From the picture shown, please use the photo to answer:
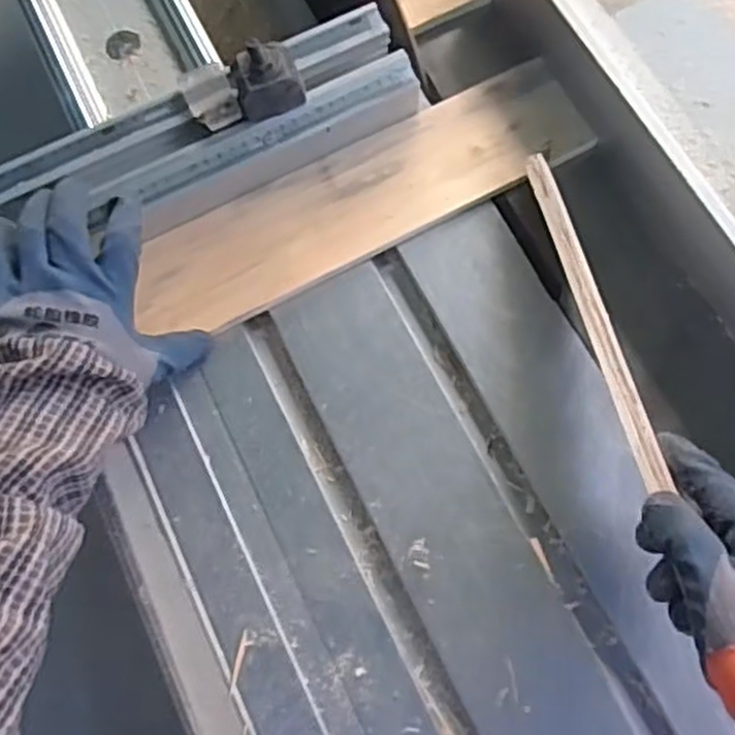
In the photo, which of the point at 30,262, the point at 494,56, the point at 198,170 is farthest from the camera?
the point at 494,56

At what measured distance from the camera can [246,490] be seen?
0.551 meters

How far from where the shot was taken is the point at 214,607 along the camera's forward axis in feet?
1.744

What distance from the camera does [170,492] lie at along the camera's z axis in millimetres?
549

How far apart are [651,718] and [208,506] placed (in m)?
0.319

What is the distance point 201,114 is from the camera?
0.551 metres

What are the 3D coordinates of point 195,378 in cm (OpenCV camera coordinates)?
(-12.2, 0.5, 57.1)

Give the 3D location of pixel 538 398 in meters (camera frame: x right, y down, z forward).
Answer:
(0.124, 0.021, 0.558)

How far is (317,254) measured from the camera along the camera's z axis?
1.901 feet

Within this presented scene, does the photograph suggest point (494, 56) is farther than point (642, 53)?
Yes

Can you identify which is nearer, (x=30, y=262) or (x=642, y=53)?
(x=30, y=262)

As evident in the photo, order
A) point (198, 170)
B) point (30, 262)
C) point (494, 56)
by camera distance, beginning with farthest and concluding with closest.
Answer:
1. point (494, 56)
2. point (198, 170)
3. point (30, 262)

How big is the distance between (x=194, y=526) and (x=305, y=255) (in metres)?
0.205

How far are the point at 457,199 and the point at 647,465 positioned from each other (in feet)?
0.794

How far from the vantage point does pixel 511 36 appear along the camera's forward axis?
25.46 inches

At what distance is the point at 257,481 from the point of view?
1.808 feet

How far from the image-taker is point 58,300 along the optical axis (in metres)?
0.497

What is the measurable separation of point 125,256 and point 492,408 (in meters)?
0.272

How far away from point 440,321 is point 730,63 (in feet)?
0.968

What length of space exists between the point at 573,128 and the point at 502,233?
10.6 cm

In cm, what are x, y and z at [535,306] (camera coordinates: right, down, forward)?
(12.6, -4.7, 56.9)

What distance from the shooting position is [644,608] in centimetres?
51.0

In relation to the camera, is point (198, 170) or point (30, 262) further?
point (198, 170)
